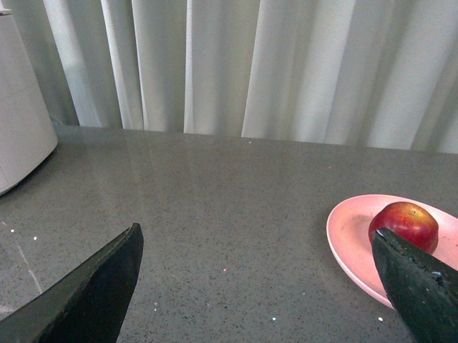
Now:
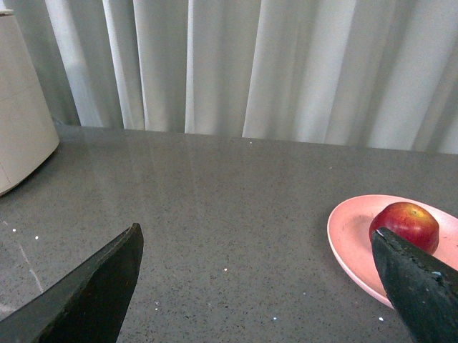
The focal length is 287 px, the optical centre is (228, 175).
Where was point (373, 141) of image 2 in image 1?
[372, 140]
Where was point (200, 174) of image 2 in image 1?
[199, 174]
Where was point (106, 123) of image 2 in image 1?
[105, 123]
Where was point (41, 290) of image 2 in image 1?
[39, 291]
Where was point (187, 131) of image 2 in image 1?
[186, 131]
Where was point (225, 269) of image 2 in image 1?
[224, 269]
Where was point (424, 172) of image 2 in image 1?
[424, 172]
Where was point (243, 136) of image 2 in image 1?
[242, 135]
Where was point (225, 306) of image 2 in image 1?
[224, 307]
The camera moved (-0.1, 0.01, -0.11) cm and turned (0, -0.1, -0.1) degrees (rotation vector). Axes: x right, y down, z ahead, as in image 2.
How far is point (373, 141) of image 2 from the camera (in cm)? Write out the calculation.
In image 1: (372, 140)
Lens distortion: small
With the camera's turn undone = (372, 140) rotated by (0, 0.1, 0.1) degrees = (373, 140)
Shift in y = 140 - 141 = -1 px, too small to triangulate
Depth ≈ 71.0 cm
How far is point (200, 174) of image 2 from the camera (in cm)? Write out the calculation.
In image 1: (199, 174)
Lens distortion: small
With the camera's turn undone = (199, 174) rotated by (0, 0.1, 0.1) degrees = (200, 174)
Shift in x = 200 - 200 = 0 px, too small to triangulate
Depth ≈ 59.5 cm
